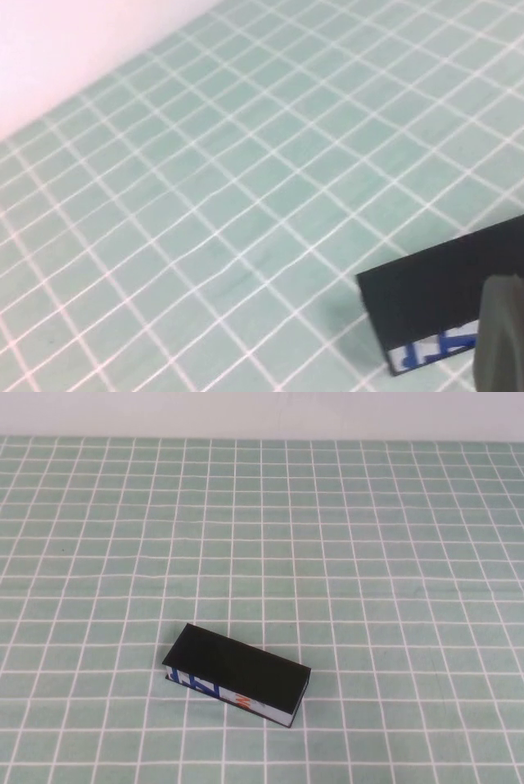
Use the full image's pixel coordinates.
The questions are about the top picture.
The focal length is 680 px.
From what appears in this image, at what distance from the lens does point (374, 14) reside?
0.734m

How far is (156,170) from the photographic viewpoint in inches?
26.74

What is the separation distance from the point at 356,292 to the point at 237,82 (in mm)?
301

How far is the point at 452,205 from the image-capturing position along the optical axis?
1.799 ft

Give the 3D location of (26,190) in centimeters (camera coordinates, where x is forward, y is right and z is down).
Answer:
(71.7, -24.5, -0.7)

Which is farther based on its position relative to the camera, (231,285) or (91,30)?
(91,30)

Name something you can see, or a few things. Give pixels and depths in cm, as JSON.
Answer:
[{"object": "case", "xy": [467, 270], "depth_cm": 45.7}]

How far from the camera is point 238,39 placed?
778 mm

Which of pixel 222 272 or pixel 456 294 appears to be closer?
pixel 456 294

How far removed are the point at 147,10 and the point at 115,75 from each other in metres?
0.084

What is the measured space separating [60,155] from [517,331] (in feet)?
2.289

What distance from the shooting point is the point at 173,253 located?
1.981 feet

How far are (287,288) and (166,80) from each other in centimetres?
32.9

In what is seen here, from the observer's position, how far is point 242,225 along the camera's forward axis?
0.601 metres

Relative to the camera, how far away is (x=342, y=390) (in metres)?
0.479

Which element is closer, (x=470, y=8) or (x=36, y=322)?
(x=36, y=322)

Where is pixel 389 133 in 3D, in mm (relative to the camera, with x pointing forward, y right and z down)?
(618, 116, -57)

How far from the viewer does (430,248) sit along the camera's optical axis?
18.89 inches
